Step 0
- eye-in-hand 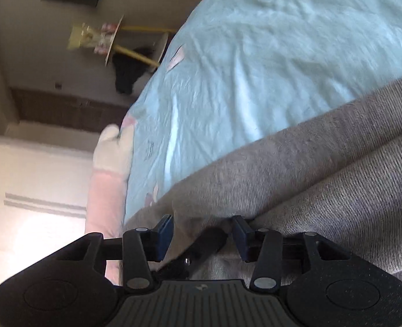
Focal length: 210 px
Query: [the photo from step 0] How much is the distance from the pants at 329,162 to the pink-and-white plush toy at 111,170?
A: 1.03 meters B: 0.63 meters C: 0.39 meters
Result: B
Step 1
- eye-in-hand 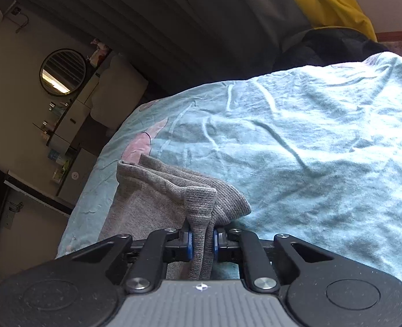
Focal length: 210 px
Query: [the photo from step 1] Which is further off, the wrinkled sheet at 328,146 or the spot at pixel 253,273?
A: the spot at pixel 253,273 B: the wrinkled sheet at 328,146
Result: B
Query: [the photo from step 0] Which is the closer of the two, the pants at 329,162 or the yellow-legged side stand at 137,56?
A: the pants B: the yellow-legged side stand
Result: A
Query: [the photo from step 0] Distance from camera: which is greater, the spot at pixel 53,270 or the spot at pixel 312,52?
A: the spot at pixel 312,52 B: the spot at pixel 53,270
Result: A
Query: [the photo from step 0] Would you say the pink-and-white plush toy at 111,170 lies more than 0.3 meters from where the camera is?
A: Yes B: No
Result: A
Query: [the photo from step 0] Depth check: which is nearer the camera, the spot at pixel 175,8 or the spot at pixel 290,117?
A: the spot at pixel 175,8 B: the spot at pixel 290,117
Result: B
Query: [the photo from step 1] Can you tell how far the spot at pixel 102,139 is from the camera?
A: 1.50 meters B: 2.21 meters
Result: A
